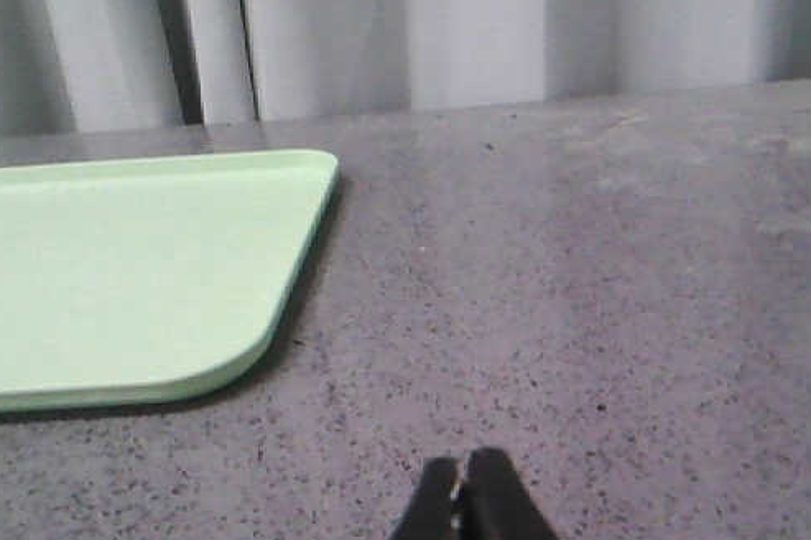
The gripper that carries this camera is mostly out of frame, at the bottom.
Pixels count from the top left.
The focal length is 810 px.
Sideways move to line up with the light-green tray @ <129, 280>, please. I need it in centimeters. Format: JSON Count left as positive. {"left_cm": 16}
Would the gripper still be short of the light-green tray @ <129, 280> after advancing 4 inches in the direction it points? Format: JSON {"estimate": true}
